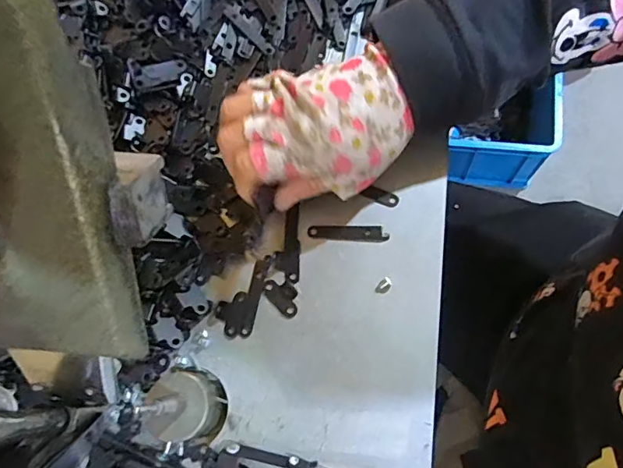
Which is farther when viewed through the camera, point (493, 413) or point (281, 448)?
point (493, 413)

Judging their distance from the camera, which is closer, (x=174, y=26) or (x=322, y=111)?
(x=322, y=111)

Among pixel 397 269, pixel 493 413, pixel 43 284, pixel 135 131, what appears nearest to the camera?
pixel 43 284

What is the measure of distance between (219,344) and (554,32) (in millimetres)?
279

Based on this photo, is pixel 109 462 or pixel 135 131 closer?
pixel 109 462

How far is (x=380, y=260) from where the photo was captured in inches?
12.72

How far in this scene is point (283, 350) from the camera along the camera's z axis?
1.032ft

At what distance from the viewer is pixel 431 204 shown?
0.328 meters

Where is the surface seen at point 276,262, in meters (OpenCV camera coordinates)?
(-0.023, 0.019, 0.332)

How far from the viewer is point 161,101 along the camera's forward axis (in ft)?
1.207

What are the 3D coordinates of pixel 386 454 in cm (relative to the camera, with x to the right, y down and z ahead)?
(4.5, 13.0, 29.1)

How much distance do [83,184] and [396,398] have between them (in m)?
0.231

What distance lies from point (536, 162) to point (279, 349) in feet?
3.224

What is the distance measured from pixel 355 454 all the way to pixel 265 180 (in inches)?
6.71

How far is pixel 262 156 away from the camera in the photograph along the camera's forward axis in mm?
290

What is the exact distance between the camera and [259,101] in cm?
30.3

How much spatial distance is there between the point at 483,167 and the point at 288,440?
0.985 meters

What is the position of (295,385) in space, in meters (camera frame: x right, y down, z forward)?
(-0.010, 0.093, 0.308)

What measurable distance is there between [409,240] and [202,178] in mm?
152

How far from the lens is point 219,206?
349 mm

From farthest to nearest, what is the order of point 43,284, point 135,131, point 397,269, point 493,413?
point 493,413 → point 135,131 → point 397,269 → point 43,284

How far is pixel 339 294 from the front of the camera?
321 millimetres

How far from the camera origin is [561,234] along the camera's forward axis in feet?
1.583
